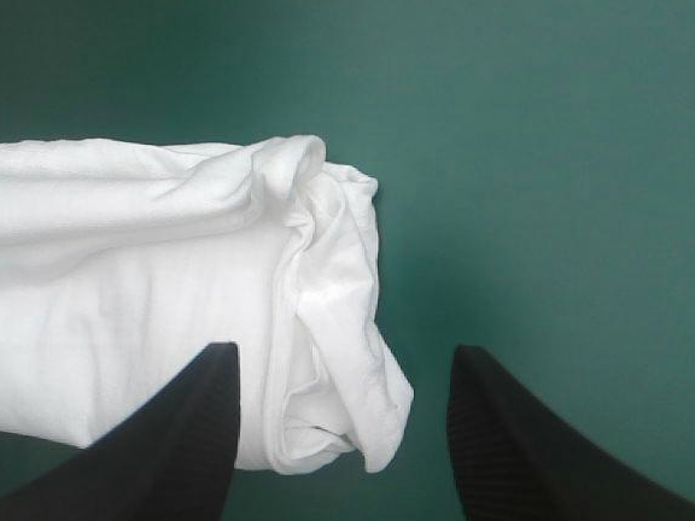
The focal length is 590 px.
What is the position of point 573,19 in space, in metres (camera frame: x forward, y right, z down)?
(0.260, 0.099, -0.106)

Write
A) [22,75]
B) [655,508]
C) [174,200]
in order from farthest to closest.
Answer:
[22,75] > [174,200] > [655,508]

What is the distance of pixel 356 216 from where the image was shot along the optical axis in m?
0.25

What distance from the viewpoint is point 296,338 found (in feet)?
0.79

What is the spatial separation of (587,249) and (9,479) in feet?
0.96

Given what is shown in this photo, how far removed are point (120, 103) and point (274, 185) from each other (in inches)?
4.81

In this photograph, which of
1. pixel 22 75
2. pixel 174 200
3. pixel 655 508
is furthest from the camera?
pixel 22 75

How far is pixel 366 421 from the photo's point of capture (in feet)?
0.76

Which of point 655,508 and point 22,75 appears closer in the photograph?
point 655,508

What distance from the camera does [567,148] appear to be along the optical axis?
260 mm

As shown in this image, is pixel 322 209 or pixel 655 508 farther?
pixel 322 209

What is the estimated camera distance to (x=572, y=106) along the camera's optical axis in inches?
10.24

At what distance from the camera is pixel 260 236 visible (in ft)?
0.82

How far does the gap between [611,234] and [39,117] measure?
0.904 ft

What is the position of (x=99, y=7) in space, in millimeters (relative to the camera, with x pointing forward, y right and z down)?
(290, -123, -125)

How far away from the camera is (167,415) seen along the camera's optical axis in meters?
0.09

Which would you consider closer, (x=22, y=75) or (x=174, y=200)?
(x=174, y=200)

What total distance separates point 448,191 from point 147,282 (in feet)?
0.46

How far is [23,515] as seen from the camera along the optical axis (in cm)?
6.4

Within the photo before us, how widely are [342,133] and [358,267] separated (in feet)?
0.23

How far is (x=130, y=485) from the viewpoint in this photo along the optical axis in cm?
7.2

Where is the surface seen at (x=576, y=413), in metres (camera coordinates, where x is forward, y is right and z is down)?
(0.261, 0.097, 0.065)

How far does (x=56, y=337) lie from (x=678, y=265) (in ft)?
0.90
